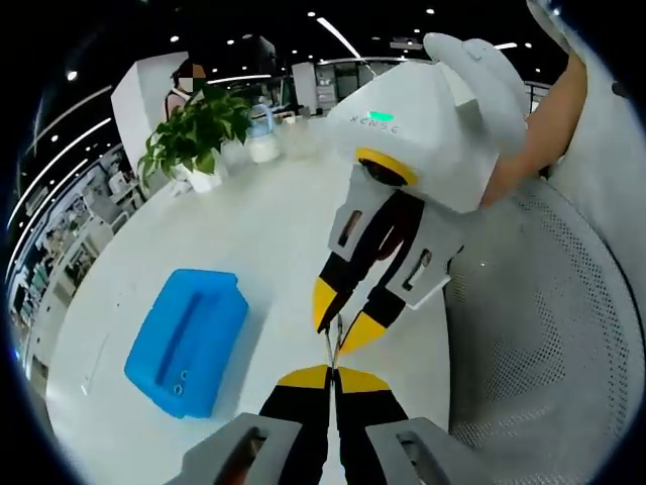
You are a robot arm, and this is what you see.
Point 262,221 is at a depth of 38.5 centimeters.
From the lens, point 246,265 is about 30.9 centimeters away.
From point 193,338 to point 268,213 it is 27.2 centimeters.
Of the two, point 268,213 and point 235,404, the farther is point 268,213.
A string stretched from point 246,265 to point 157,214 would measure 57.1 centimeters.
Depth comparison of point 157,214 and point 193,338: the farther is point 157,214.
Going straight from point 286,190 to point 235,404 covers 43.1 centimeters.
